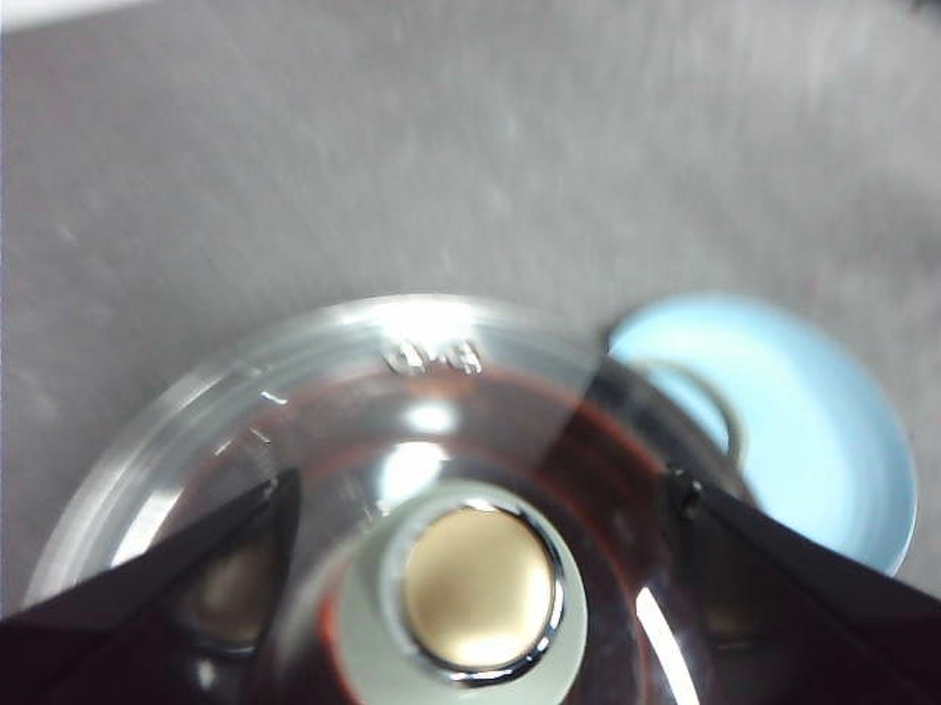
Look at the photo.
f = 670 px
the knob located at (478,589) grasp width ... 4 centimetres
